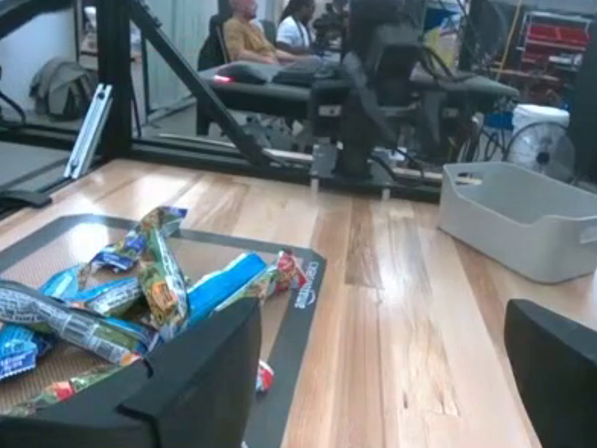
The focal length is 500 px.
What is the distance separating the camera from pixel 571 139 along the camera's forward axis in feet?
11.959

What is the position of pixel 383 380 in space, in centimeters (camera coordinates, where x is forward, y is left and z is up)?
(35.9, -6.3, -11.5)

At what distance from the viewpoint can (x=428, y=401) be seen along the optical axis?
1.122 ft

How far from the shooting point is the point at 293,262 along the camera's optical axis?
0.461 m

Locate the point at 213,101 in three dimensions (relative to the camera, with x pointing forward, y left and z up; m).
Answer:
(0.761, 0.125, 0.185)

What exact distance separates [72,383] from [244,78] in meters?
1.080

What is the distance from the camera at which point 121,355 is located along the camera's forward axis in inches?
12.93

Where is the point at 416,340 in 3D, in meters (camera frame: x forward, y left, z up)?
(0.407, -0.100, -0.098)

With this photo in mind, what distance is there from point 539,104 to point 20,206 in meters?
3.849

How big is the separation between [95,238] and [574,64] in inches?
155.56

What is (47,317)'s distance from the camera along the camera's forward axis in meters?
0.330

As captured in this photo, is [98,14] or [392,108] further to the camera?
[98,14]

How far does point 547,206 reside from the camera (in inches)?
24.88

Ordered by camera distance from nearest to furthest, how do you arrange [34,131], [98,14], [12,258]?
[12,258] < [98,14] < [34,131]

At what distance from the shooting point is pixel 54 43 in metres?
3.958

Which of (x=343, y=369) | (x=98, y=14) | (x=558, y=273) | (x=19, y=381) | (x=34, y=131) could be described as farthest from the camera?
(x=34, y=131)

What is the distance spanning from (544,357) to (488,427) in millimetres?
276

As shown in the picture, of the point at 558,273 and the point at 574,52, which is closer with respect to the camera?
the point at 558,273

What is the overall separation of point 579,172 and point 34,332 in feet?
13.350

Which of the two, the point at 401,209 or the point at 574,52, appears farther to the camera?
the point at 574,52

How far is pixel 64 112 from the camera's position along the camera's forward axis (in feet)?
13.230

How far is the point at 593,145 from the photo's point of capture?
11.642 ft

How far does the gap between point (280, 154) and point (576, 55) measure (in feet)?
11.802
